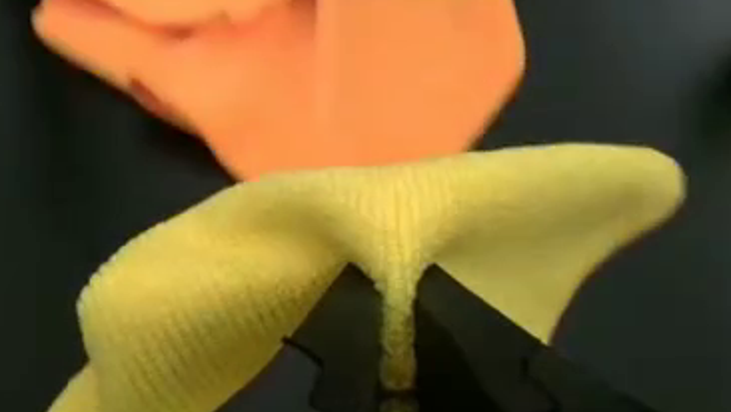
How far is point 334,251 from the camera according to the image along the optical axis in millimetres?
106

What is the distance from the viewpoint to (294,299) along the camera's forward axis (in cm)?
10.7

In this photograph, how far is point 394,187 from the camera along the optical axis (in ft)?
0.368

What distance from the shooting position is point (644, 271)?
34.0cm

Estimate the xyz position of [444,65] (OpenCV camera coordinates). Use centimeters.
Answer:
(5.0, -9.0, 41.3)

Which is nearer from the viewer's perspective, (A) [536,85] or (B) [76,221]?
(B) [76,221]

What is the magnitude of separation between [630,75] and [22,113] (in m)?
0.386

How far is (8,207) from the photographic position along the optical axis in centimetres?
31.2

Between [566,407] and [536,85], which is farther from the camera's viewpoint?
[536,85]

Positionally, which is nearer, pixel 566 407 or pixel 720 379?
pixel 566 407

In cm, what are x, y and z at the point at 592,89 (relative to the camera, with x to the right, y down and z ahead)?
(14.8, -7.7, 42.9)

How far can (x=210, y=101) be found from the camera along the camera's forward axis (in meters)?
0.353

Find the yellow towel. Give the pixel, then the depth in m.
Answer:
(374, 265), 0.099 m

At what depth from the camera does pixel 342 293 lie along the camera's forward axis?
0.092 m

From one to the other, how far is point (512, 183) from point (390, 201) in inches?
0.99

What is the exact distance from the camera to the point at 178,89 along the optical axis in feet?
1.154

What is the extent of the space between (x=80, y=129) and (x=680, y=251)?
33.2 centimetres

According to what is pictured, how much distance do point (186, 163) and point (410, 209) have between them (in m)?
0.261
